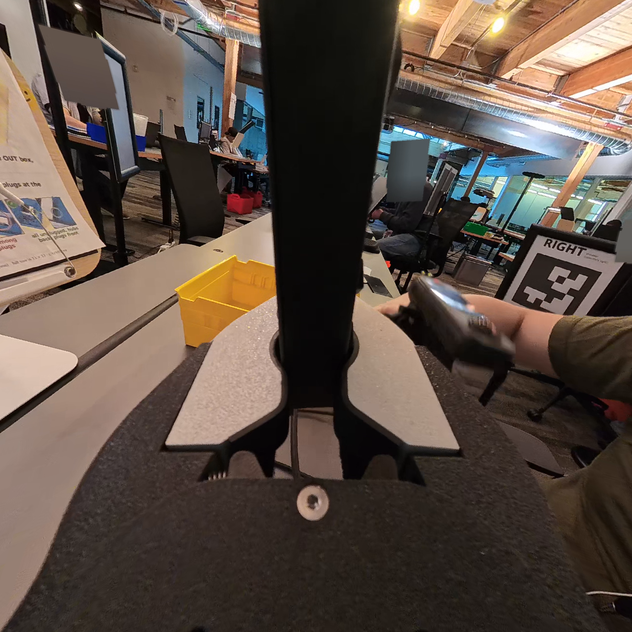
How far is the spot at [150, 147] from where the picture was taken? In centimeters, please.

240.2 cm from the camera.

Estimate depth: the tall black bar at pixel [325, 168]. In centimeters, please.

About 5.4 cm.

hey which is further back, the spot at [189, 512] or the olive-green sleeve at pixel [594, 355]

I think the olive-green sleeve at pixel [594, 355].

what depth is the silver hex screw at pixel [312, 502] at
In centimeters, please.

Close to 5.2 cm.

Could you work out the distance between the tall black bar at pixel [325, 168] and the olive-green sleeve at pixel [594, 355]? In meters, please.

~0.500 m

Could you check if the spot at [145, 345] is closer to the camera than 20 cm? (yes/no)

No.

